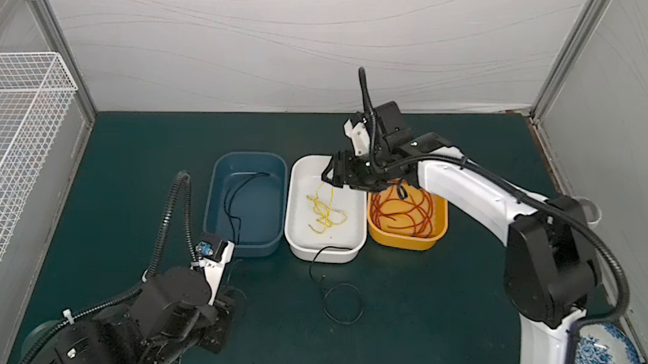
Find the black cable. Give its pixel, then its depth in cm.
(260, 172), 110.0 cm
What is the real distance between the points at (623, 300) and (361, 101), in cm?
44.9
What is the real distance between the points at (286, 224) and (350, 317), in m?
0.215
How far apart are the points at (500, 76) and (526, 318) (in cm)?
78.2
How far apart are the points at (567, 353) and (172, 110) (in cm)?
107.2
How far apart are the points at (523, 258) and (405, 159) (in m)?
0.219
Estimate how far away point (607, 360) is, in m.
0.828
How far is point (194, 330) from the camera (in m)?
0.526
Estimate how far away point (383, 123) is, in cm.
76.0
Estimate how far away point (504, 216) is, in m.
0.557
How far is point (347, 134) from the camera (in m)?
0.907
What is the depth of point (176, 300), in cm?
48.0
